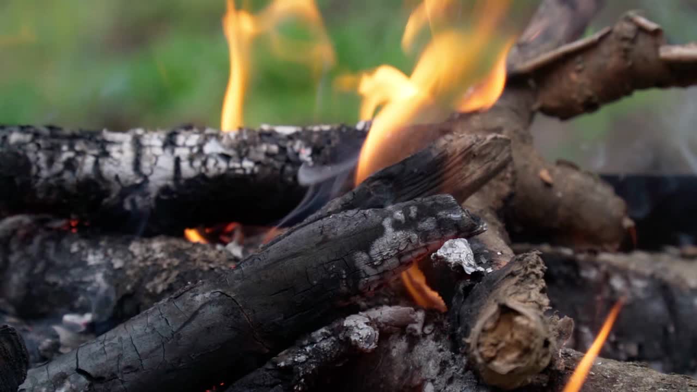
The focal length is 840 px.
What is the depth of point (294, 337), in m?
0.635
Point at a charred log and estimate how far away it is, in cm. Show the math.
Location: (429, 173)
Edge pixels: (308, 218), (509, 147)
Size in the image = √((509 − 308)² + (218 − 147)²) = 213 px
True size ≈ 17.6 cm
Depth = focal length × true size ÷ size in the image = 840 × 17.6 ÷ 213 = 69.4 cm
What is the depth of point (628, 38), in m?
0.949
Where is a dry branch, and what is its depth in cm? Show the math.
Location: (507, 323)
Edge pixels: (500, 387), (517, 256)
Size in the image = √((517 − 500)² + (387 − 256)²) = 132 px
True size ≈ 8.5 cm
Depth = focal length × true size ÷ size in the image = 840 × 8.5 ÷ 132 = 54.1 cm
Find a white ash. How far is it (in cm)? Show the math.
Location: (460, 257)
Edge pixels: (438, 249), (492, 269)
Size in the image = √((492 − 438)² + (269 − 249)²) = 58 px
True size ≈ 4.3 cm
Depth = focal length × true size ÷ size in the image = 840 × 4.3 ÷ 58 = 62.3 cm
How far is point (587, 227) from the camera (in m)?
0.978
